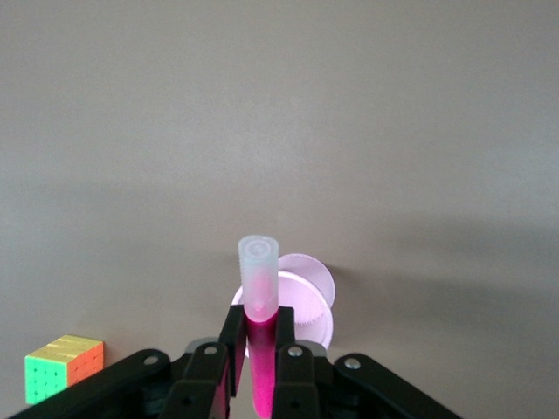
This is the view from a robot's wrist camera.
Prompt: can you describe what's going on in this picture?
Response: a black gripper at the bottom of the view has a bright pink tube-like object with a pale, see-through top between its fingers. behind it is a light pink or lilac round item, and a colourful puzzle cube sits off to the left. the rest is a plain grey surface with some soft shadows.

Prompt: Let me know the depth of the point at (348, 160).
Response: Approx. 0.362 m

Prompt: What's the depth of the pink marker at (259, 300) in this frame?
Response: Approx. 0.136 m

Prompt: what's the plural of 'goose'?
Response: the plural of 'goose' is 'geese'.

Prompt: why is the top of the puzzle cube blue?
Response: it isn't, the top is yellow.

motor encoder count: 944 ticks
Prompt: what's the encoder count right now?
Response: 944 ticks

